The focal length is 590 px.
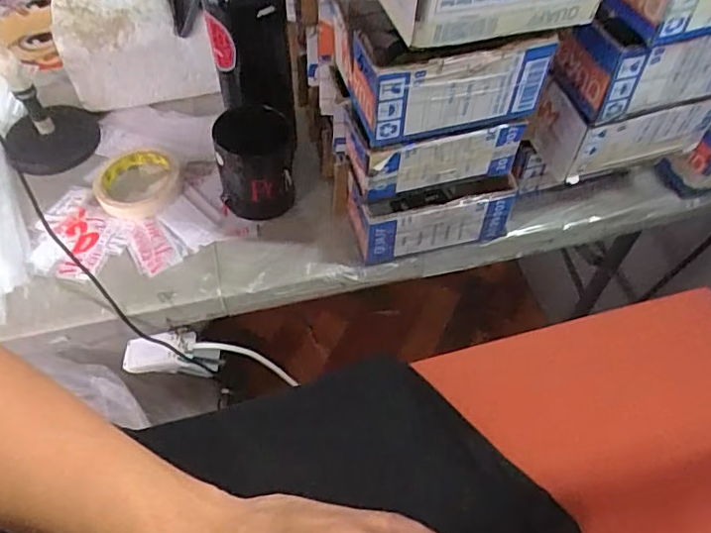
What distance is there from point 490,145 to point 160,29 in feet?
1.378

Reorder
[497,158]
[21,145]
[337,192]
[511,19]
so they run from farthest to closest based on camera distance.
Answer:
[21,145], [337,192], [497,158], [511,19]

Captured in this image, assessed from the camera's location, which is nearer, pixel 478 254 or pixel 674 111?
pixel 674 111

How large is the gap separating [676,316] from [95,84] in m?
0.690

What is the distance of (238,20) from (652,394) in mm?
480

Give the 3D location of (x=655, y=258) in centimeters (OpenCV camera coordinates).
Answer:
(44.1, -1.2, 86.6)

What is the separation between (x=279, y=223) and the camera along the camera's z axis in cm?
65.9

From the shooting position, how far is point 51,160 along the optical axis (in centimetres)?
71.2

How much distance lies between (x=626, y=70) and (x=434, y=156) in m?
0.166

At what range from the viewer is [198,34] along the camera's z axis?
690 mm

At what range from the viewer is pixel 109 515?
0.949 feet

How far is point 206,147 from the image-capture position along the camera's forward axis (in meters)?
0.717

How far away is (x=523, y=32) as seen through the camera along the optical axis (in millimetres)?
430

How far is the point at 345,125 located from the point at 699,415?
0.368 m

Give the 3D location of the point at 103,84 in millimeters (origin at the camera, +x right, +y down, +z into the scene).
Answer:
(-317, -229, 743)

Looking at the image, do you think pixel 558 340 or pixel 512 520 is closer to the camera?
pixel 512 520

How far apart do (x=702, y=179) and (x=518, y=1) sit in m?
0.375

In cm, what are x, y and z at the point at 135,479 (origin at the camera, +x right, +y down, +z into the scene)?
(-11.2, 10.9, 30.1)

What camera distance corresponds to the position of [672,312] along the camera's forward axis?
0.435 metres

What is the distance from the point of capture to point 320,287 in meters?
0.631

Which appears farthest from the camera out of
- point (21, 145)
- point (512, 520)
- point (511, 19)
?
point (21, 145)

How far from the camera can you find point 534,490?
35.2 cm
